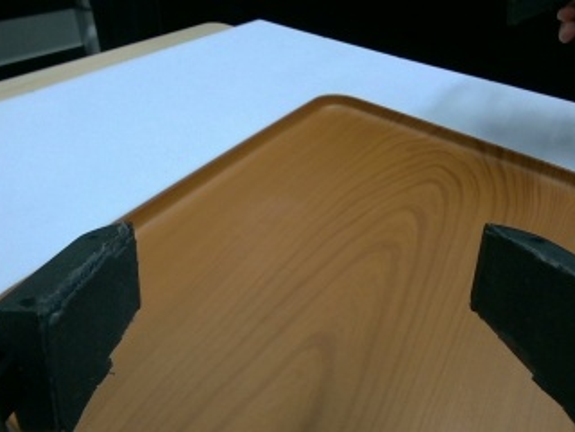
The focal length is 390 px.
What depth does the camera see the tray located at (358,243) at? That's 26.1 centimetres.
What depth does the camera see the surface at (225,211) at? That's 27.3 centimetres.
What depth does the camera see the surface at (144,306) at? That's 20.8 centimetres.
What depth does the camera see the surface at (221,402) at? That's 17.4 centimetres.
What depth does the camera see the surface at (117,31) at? That's 171.0 centimetres.
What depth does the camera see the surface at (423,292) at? That's 23.6 centimetres.
